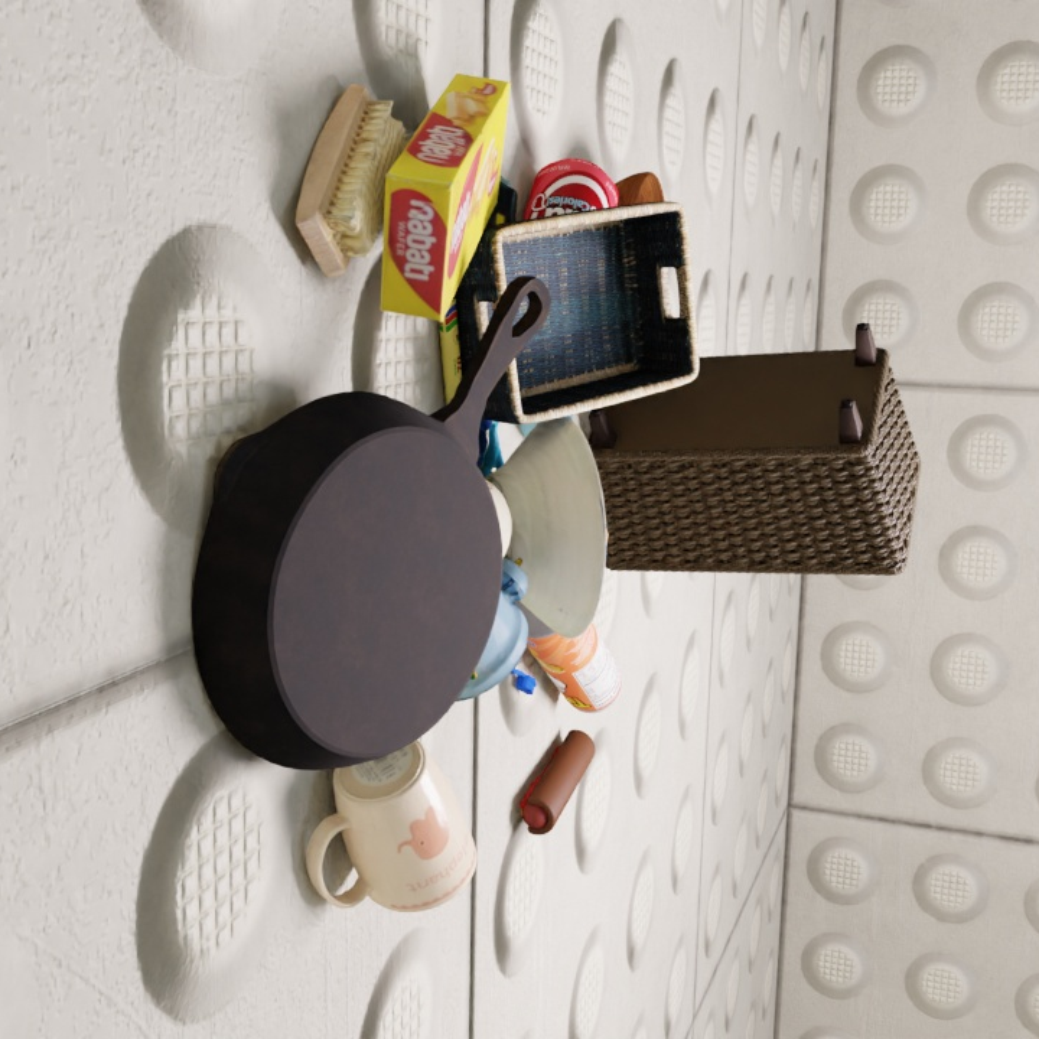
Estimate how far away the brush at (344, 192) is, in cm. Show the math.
Edge pixels: (372, 96), (323, 274)
Physical size across the view ≈ 11.1 cm
Size in pixels = √((372 − 323)² + (274 − 96)²) = 185 px
Focal length ≈ 1320 px
Depth = focal length × physical size ÷ size in pixels = 1320 × 11.1 ÷ 185 = 79.2 cm
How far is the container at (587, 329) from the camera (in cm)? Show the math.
Edge pixels: (449, 322), (694, 322)
Physical size across the view ≈ 18.8 cm
Size in pixels = 694 − 449 = 245 px
Depth = focal length × physical size ÷ size in pixels = 1320 × 18.8 ÷ 245 = 101.3 cm
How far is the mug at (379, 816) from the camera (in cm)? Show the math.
Edge pixels: (304, 855), (476, 853)
Physical size across the view ≈ 11.4 cm
Size in pixels = √((476 − 304)² + (855 − 853)²) = 172 px
Depth = focal length × physical size ÷ size in pixels = 1320 × 11.4 ÷ 172 = 87.5 cm
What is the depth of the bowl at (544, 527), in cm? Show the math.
Edge pixels: (534, 429), (581, 633)
Physical size across the view ≈ 16.2 cm
Size in pixels = √((581 − 534)² + (633 − 429)²) = 209 px
Depth = focal length × physical size ÷ size in pixels = 1320 × 16.2 ÷ 209 = 102.3 cm
